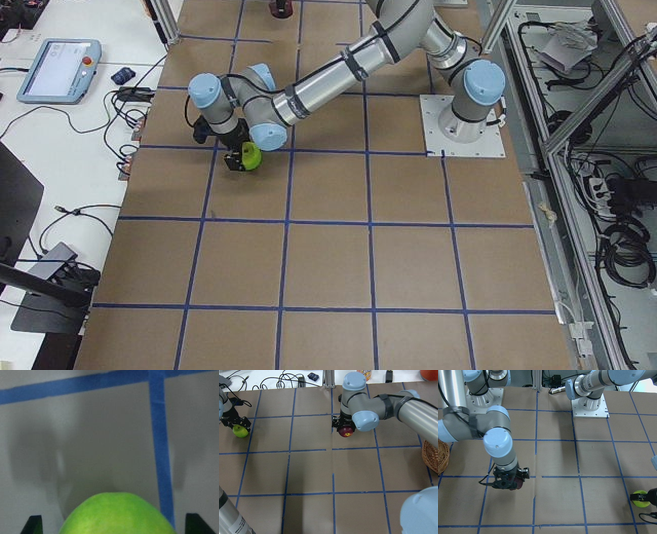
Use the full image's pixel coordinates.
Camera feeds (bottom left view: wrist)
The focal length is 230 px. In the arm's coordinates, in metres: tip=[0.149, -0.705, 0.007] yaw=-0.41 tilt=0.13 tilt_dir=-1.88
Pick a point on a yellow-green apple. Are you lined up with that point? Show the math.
Yellow-green apple: at (118, 528)
Where the gripper would land: (110, 504)
Gap right in the picture ≈ 0.002 m
Gap up in the picture ≈ 0.014 m, ignoring height (the point only appears below the landing spot because of the viewpoint)
Picture right, in the arm's axes = (cos(yaw), sin(yaw)) = (cos(-0.41), sin(-0.41)) = (0.917, -0.399)
Picture up, in the arm's axes = (-sin(yaw), cos(yaw)) = (0.399, 0.917)
Move = gap right × picture right + gap up × picture up = 0.002 × (0.917, -0.399) + 0.014 × (0.399, 0.917) = (0.007, 0.012) m
Target = tip + move = (0.149, -0.705) + (0.007, 0.012) = (0.156, -0.693) m
Distance to move = √(0.007² + 0.012²) = 0.014 m
Lined up (within 0.02 m)? 0.014 < 0.02, so yes
